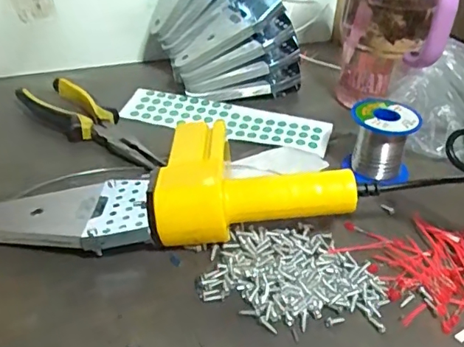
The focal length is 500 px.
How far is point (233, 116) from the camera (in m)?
0.526
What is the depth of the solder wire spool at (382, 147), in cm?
48.3
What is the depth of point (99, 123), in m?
0.465
